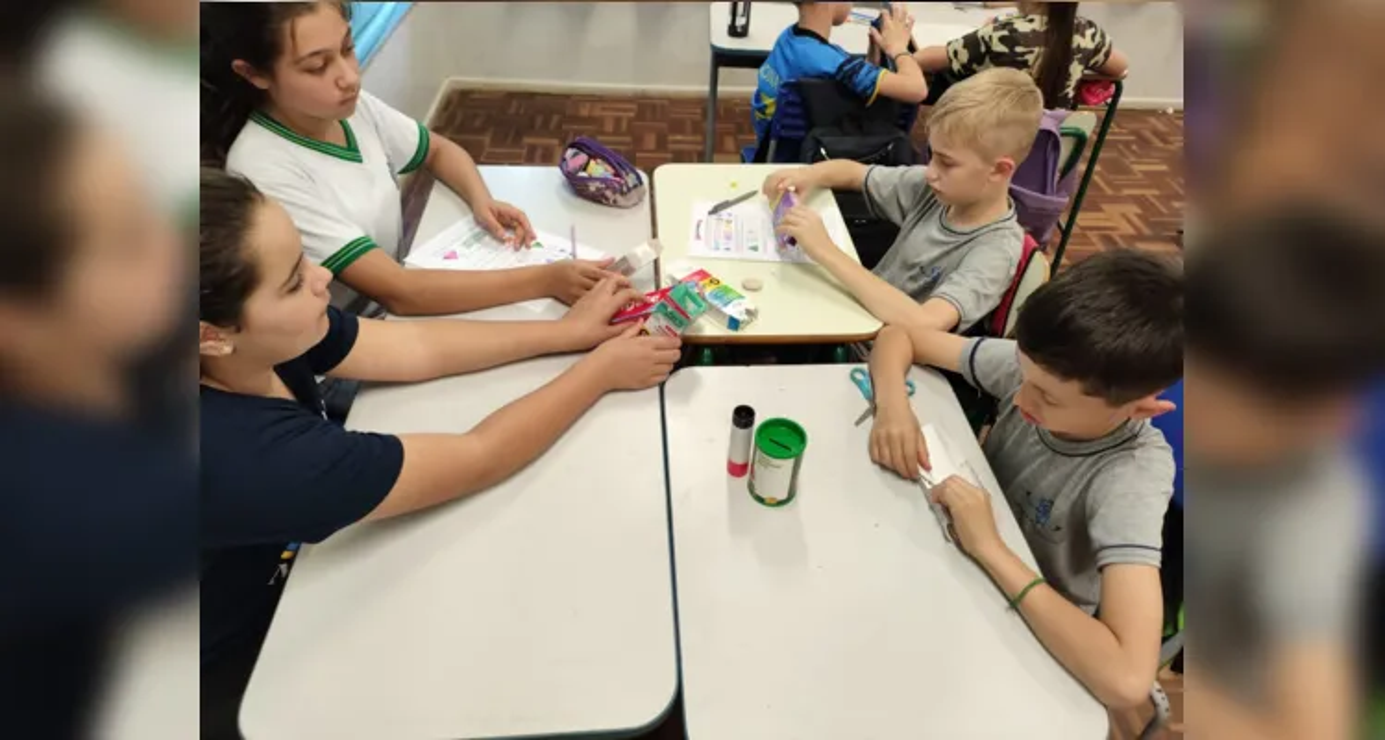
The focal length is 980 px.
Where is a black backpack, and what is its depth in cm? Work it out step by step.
Position in the image: (858, 145)
Opposite edges: (838, 82), (882, 256)
Apparent span = sqrt((882 - 838)^2 + (256 - 82)^2) = 179 px
Actual span ≈ 41.0 cm
Distance from the camera = focal length * actual span / apparent span = 980 * 41.0 / 179 = 224.5 cm
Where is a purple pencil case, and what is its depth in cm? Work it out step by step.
Position in the image: (601, 174)
Opposite edges: (563, 152), (642, 198)
Apparent span = sqrt((642 - 563)^2 + (198 - 152)^2) = 91 px
Actual span ≈ 18.2 cm
Distance from the camera = focal length * actual span / apparent span = 980 * 18.2 / 91 = 196.0 cm
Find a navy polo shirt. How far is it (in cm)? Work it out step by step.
Position in the image: (276, 491)
Opposite edges: (206, 668), (350, 317)
Apparent span = sqrt((350 - 206)^2 + (668 - 317)^2) = 379 px
Actual span ≈ 43.9 cm
Distance from the camera = focal length * actual span / apparent span = 980 * 43.9 / 379 = 113.5 cm
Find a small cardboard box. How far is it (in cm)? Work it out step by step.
Position in the image: (722, 300)
Opposite edges: (688, 272), (749, 322)
Apparent span = sqrt((749 - 688)^2 + (322 - 272)^2) = 79 px
Actual span ≈ 12.9 cm
Distance from the camera = focal length * actual span / apparent span = 980 * 12.9 / 79 = 160.0 cm
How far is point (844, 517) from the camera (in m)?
1.30
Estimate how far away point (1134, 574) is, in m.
1.17
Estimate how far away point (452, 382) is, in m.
1.48
